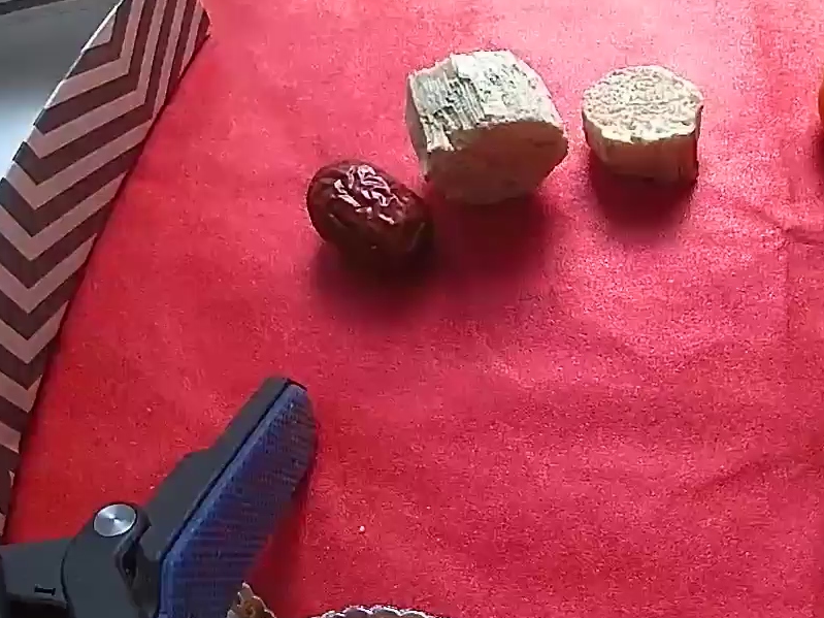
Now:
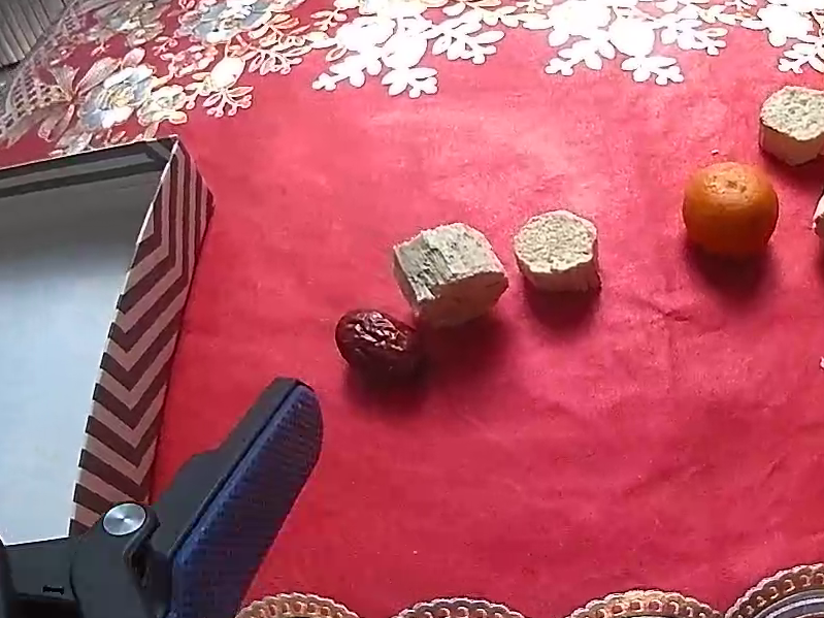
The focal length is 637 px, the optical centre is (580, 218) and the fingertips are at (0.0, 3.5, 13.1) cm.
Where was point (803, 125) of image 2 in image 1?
out of view
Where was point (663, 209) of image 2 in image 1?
[789, 96]
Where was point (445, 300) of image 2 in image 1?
[470, 156]
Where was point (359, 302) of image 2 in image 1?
[353, 155]
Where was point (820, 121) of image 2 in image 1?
out of view
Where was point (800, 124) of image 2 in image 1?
out of view
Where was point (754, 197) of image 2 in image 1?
out of view
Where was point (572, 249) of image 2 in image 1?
[666, 115]
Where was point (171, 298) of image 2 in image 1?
[120, 131]
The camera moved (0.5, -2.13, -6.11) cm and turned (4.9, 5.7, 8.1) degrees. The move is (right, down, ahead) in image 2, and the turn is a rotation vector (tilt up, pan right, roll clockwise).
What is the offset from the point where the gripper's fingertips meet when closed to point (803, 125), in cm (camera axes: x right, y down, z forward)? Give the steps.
In image 1: out of view, so can't triangulate
Estimated depth ≈ 23.3 cm
Right of the camera ≈ 8.6 cm
Down from the camera ≈ -3.6 cm
From the fingertips = (right, down, depth) - fingertips = (8.6, -3.6, 23.3) - (0.0, 3.5, 13.1) = (8.6, -7.1, 10.2) cm
Would the fingertips close on that exact spot? no
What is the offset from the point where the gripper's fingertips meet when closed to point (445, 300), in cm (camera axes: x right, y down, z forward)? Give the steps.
In image 1: (470, 156)
Lens distortion: small
Corrected for the turn = (470, 156) rotated by (-4.9, -5.7, -8.1) degrees = (400, 231)
Parallax in y = 231 - 300 = -69 px
Pixels from centre = 231 - 218 = 13 px
Depth = (focal length × move down - pixels from centre × move ahead) / parallax = (637 × (-2.13) - 13 × (-6.11)) / (-69) = (-1356.81 - (-79.43)) / (-69) = -1277.38 / (-69) = 18.5 cm
Right of the camera = (x - centre x) × depth / focal length = (445 - 580) × 18.5 / 637 = -3.9 cm
Down from the camera = (y - centre y) × depth / focal length = (300 - 218) × 18.5 / 637 = 2.4 cm
From the fingertips = (right, down, depth) - fingertips = (-3.9, 2.4, 18.5) - (0.0, 3.5, 13.1) = (-3.9, -1.1, 5.4) cm
Would the fingertips close on that exact spot? no
